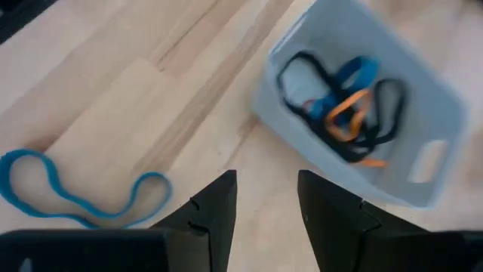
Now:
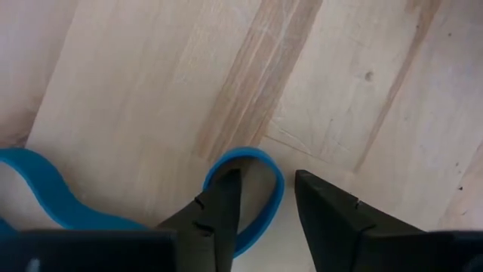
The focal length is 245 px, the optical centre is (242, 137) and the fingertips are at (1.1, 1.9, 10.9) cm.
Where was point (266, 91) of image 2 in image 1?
[172, 150]
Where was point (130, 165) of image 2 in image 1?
[99, 172]
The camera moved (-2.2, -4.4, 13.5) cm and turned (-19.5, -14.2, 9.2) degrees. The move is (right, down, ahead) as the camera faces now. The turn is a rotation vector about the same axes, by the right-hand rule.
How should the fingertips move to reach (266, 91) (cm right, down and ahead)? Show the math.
Same point in image 1: (172, 150)
Lens distortion: small
Corrected for the turn = (172, 150) rotated by (19.5, 14.2, -9.2) degrees = (230, 72)
Disparity in x = 230 - 266 = -36 px
Pixels from centre = 230 - 242 = -12 px
Depth = (focal length · move right - pixels from centre · move ahead) / disparity = (245 · (-2.2) - (-12) · 13.5) / (-36) = (-539 - (-162)) / (-36) = -377 / (-36) = 10.5 cm
Right of the camera = (x - centre x) · depth / focal length = (266 - 242) · 10.5 / 245 = 1.0 cm
Down from the camera = (y - centre y) · depth / focal length = (91 - 137) · 10.5 / 245 = -2.0 cm
From the fingertips = (right, down, depth) - fingertips = (1.0, -2.0, 10.5) - (1.1, 1.9, 10.9) = (-0.1, -3.9, -0.4) cm
Would closing now pinch that exact spot? no
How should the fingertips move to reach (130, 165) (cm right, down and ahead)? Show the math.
Same point in image 1: (99, 172)
Lens distortion: small
Corrected for the turn = (99, 172) rotated by (19.5, 14.2, -9.2) degrees = (172, 104)
Disparity in y = 104 - 165 = -61 px
Pixels from centre = 104 - 137 = -33 px
Depth = (focal length · move down - pixels from centre · move ahead) / disparity = (245 · (-4.4) - (-33) · 13.5) / (-61) = (-1078 - (-445.5)) / (-61) = -632.5 / (-61) = 10.4 cm
Right of the camera = (x - centre x) · depth / focal length = (130 - 242) · 10.4 / 245 = -4.8 cm
Down from the camera = (y - centre y) · depth / focal length = (165 - 137) · 10.4 / 245 = 1.2 cm
From the fingertips = (right, down, depth) - fingertips = (-4.8, 1.2, 10.4) - (1.1, 1.9, 10.9) = (-5.9, -0.7, -0.5) cm
Would closing now pinch that exact spot? no
